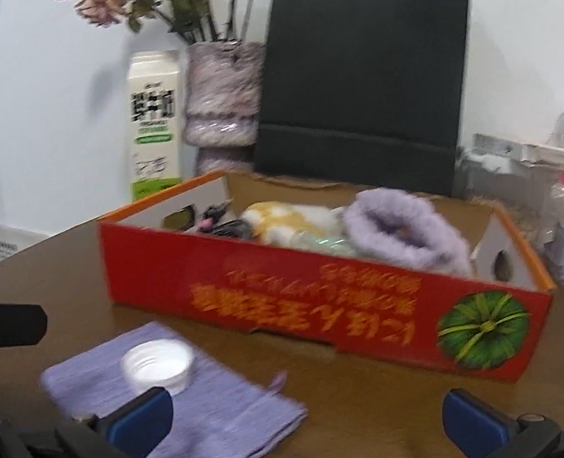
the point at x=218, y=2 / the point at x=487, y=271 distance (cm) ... 55.6
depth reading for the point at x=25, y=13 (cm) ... 80.8
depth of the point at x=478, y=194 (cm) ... 45.2
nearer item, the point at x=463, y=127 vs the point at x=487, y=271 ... point at x=487, y=271
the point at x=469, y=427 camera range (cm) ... 10.1
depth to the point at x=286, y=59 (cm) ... 50.2
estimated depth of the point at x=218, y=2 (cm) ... 59.5
